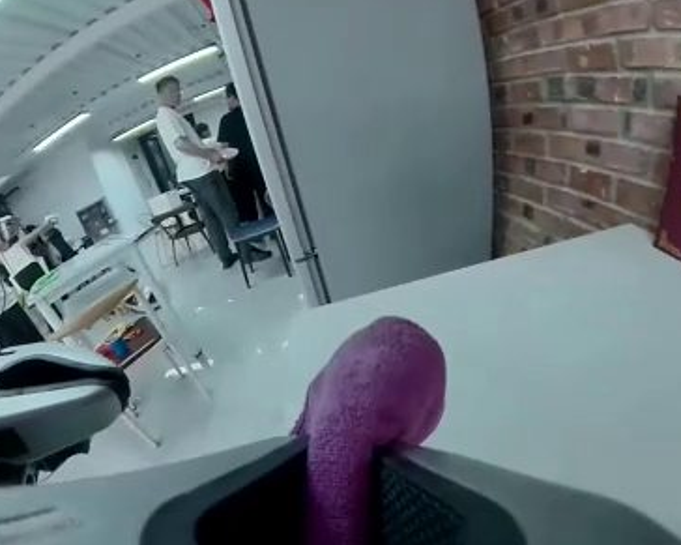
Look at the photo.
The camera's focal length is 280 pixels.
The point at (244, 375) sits 4.4 ft from the camera.
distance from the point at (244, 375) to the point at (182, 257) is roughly 9.1 ft
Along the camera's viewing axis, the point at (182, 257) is 11.5 ft out.
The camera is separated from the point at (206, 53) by 10.7 ft.
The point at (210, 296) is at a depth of 7.4 ft.
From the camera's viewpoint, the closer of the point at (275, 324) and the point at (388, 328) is the point at (388, 328).
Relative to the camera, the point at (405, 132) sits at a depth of 1.9 ft.
